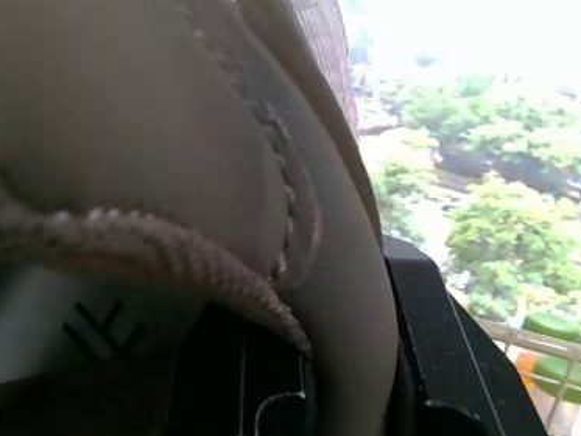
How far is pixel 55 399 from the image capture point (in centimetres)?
8.6

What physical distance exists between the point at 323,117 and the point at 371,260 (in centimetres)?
1.6

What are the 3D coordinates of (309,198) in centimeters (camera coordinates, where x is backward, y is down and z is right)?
(-6.0, -0.2, 0.2)

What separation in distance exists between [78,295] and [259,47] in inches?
2.03

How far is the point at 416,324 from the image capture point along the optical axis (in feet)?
0.229

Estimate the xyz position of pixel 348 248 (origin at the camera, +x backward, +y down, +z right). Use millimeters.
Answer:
(-61, 3, 6)

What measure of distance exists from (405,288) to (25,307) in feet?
0.179

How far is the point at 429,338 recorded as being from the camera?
68 mm

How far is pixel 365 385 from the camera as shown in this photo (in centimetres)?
6.4

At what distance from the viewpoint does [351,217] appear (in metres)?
0.062

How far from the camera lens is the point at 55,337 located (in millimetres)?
97

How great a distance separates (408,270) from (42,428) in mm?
57

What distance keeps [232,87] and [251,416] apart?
32 millimetres

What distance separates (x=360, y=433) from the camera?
6.6 centimetres

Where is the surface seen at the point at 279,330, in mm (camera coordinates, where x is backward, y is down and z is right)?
(-63, 12, -1)

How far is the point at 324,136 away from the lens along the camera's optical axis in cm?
6.3

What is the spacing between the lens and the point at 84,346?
10.0 cm

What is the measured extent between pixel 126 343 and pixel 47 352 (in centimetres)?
1.2

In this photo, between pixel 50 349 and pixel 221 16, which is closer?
pixel 221 16

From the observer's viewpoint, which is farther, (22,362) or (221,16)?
(22,362)
